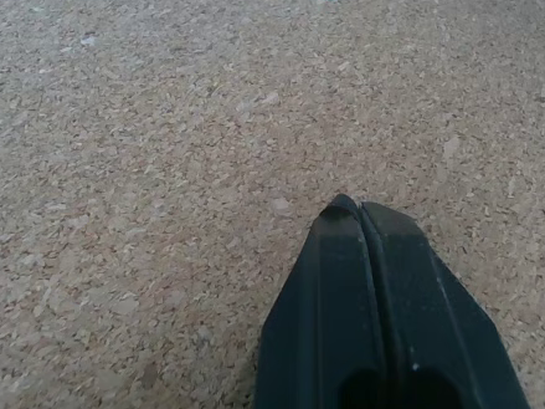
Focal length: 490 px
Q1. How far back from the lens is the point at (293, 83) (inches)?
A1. 5.3 in

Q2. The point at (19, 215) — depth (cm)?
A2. 11.0 cm

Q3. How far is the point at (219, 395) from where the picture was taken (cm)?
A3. 8.6 cm

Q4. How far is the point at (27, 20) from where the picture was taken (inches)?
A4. 6.1 in

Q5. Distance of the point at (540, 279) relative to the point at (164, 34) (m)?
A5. 0.122 m

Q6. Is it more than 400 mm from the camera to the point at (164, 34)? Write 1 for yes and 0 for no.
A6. 0

